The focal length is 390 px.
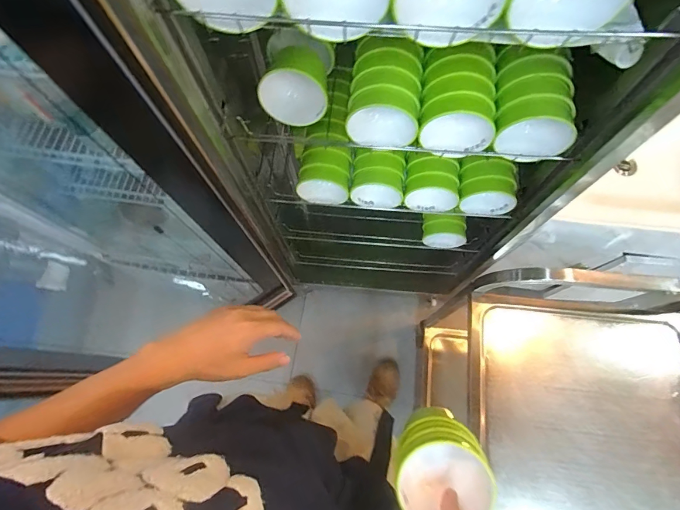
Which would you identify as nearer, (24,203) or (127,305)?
(24,203)

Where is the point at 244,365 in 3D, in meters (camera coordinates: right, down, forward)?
(-0.116, 0.134, 0.471)

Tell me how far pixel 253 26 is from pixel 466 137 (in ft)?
1.221

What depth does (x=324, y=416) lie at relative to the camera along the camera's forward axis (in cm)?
75.4

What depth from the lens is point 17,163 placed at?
92.5 centimetres

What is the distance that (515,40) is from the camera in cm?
40.1

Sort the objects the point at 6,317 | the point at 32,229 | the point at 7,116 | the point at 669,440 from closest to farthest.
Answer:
the point at 669,440
the point at 7,116
the point at 32,229
the point at 6,317

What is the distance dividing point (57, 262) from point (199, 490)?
59.61 inches

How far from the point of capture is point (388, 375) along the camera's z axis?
1468 millimetres

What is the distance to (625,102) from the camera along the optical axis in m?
0.504

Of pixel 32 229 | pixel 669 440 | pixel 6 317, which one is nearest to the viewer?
pixel 669 440

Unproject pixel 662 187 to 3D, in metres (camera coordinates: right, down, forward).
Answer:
(0.843, -0.176, 1.015)

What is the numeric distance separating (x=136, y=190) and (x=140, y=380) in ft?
2.409

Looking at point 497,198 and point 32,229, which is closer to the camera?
point 497,198

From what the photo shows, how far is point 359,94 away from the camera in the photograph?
578mm

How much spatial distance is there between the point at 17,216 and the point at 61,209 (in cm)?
14.2

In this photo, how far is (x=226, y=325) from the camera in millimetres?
465

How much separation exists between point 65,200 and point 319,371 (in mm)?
1005

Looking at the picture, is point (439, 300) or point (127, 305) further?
point (127, 305)

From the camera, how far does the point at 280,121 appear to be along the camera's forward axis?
650 mm

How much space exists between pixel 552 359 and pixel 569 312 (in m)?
0.109

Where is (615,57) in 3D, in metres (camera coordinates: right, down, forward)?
(0.324, -0.233, 0.456)

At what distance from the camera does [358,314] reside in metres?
1.549
